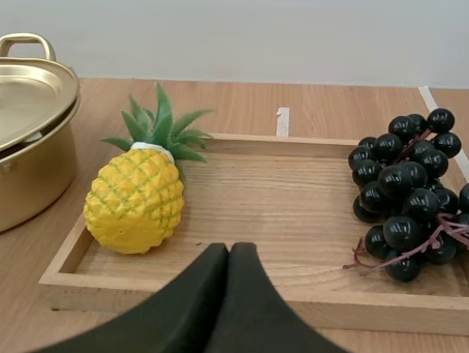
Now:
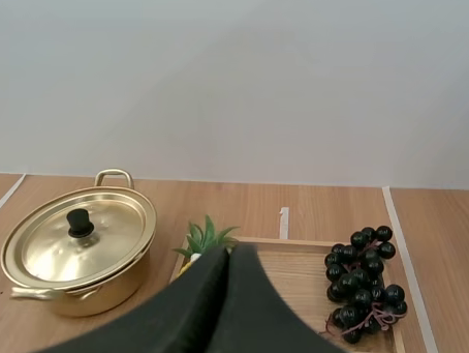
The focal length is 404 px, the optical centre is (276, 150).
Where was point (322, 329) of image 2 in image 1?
[349, 262]
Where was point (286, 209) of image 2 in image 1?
[286, 110]
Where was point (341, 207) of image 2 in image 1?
[364, 108]
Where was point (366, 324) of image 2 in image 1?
[434, 244]
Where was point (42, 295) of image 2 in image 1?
out of view
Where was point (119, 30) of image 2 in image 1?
out of view
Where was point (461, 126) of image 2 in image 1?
out of view
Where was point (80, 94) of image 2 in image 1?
out of view
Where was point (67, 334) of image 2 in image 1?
out of view
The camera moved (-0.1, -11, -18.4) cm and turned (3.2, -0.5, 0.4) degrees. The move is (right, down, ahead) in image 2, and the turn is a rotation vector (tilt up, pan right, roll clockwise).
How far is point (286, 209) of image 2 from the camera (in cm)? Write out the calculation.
In image 1: (286, 110)
Lens distortion: small
Without the rotation = (286, 110) rotated by (-3.2, 0.5, -0.4) degrees = (289, 133)
Parallax in y = 133 - 209 = -76 px
Pixels from centre = 133 - 150 = -17 px
Depth = (focal length * move down - pixels from centre * move ahead) / parallax = (404 * (-11) - (-17) * (-18.4)) / (-76) = (-4444 - 312.8) / (-76) = -4756.8 / (-76) = 62.6 cm
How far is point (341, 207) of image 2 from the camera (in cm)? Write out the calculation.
In image 1: (364, 108)
Lens distortion: small
Without the rotation = (364, 108) rotated by (-3.2, 0.5, -0.4) degrees = (367, 130)
Parallax in y = 130 - 207 = -77 px
Pixels from centre = 130 - 150 = -20 px
Depth = (focal length * move down - pixels from centre * move ahead) / parallax = (404 * (-11) - (-20) * (-18.4)) / (-77) = (-4444 - 368) / (-77) = -4812 / (-77) = 62.5 cm
